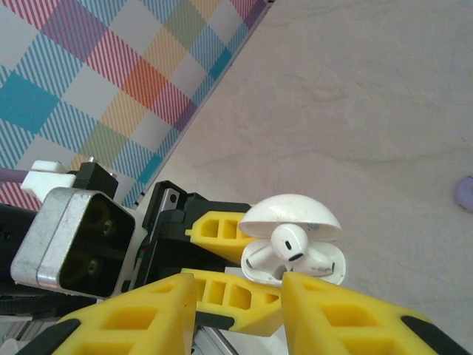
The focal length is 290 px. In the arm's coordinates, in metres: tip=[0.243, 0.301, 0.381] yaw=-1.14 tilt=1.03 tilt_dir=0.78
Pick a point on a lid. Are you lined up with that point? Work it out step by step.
Lid: at (299, 210)
Where the gripper would land if it went straight down: (378, 317)
Error right in the picture: about 0.015 m (as if seen from straight overhead; perspective puts the point's pixel left of the landing spot)
Error up in the picture: about 0.033 m
Picture right, in the arm's axes = (cos(yaw), sin(yaw)) = (cos(-1.14), sin(-1.14)) = (0.418, -0.909)
Picture up, in the arm's axes = (-sin(yaw), cos(yaw)) = (0.909, 0.418)
Move = error right * picture right + error up * picture up = 0.015 * (0.418, -0.909) + 0.033 * (0.909, 0.418) = (0.036, 0.000) m
Goal = tip + move = (0.243, 0.301) + (0.036, 0.000) = (0.279, 0.301) m
Distance to move = sqrt(0.036^2 + 0.000^2) = 0.036 m
Lined up (within 0.02 m)? 0.036 >= 0.02, so no
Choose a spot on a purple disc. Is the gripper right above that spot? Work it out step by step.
Purple disc: at (463, 190)
Where the gripper would land if it went straight down: (378, 317)
Error right in the picture: about 0.133 m
Error up in the picture: about 0.139 m
Picture right, in the arm's axes = (cos(yaw), sin(yaw)) = (cos(-1.14), sin(-1.14)) = (0.418, -0.909)
Picture up, in the arm's axes = (-sin(yaw), cos(yaw)) = (0.909, 0.418)
Move = error right * picture right + error up * picture up = 0.133 * (0.418, -0.909) + 0.139 * (0.909, 0.418) = (0.182, -0.063) m
Goal = tip + move = (0.243, 0.301) + (0.182, -0.063) = (0.425, 0.238) m
Distance to move = sqrt(0.182^2 + (-0.063)^2) = 0.193 m
Lined up (within 0.02 m)? 0.193 >= 0.02, so no
